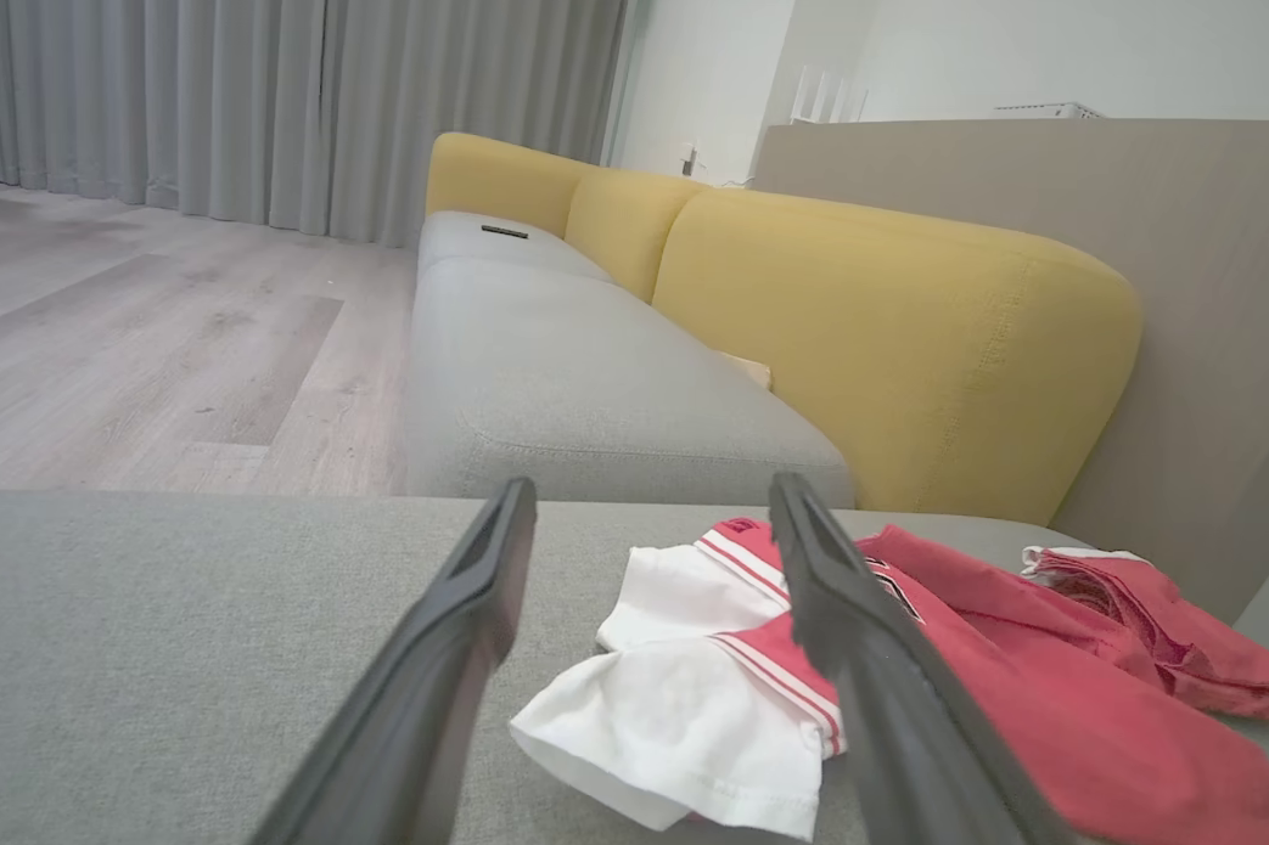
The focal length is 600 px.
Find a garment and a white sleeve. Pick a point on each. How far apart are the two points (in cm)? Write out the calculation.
Garment: pixel (1158, 782), depth ≈ 28.9 cm
White sleeve: pixel (655, 727), depth ≈ 23.5 cm
Gap across the image ≈ 26.5 cm
Depth gap = 28.9 − 23.5 = 5.4 cm
Straight-line distance = √(gap across the image² + depth gap²) = √(26.5² + 5.4²) = 27.0 cm
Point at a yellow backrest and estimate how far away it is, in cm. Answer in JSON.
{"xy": [942, 332], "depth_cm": 78.0}
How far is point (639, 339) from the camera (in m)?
1.052
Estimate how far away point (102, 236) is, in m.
2.249
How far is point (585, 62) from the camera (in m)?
3.352
